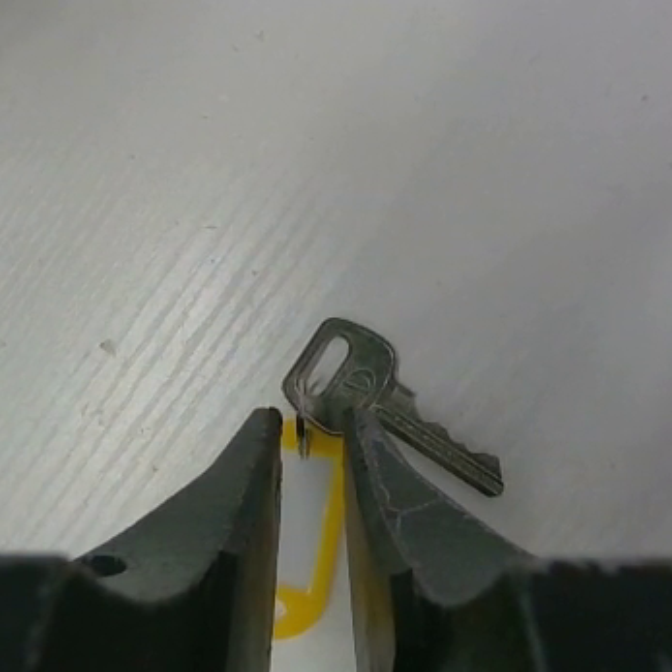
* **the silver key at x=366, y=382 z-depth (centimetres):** 16.8
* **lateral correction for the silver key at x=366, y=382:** right
